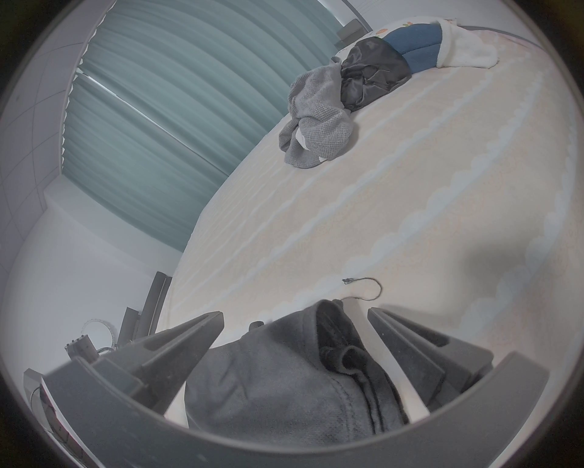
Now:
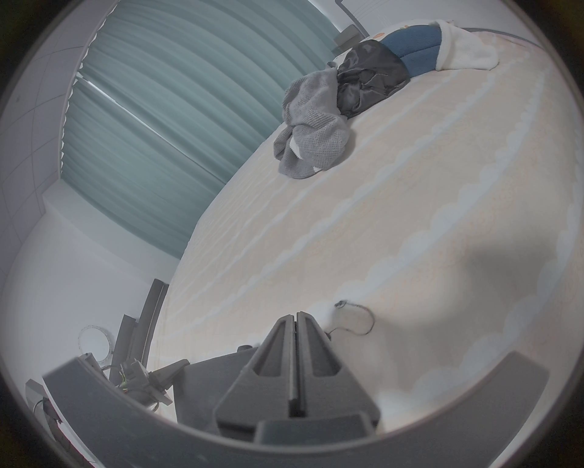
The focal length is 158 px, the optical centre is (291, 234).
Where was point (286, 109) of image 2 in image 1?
[292, 102]
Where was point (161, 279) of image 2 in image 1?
[164, 272]
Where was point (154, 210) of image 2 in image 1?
[156, 204]
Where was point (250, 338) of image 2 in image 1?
[261, 315]
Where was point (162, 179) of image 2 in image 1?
[164, 173]
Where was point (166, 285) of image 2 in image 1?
[169, 278]
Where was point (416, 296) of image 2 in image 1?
[415, 265]
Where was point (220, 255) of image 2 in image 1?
[227, 243]
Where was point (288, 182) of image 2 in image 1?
[294, 171]
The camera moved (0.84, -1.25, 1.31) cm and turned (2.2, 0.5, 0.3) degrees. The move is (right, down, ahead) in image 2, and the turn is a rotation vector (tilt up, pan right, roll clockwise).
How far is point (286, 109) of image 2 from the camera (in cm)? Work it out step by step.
Same point in image 1: (292, 102)
Lens distortion: too large to triangulate
Estimated depth ≈ 24.3 cm
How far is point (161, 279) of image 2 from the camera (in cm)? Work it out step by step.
Same point in image 1: (164, 272)
Lens distortion: too large to triangulate
Estimated depth ≈ 183.0 cm
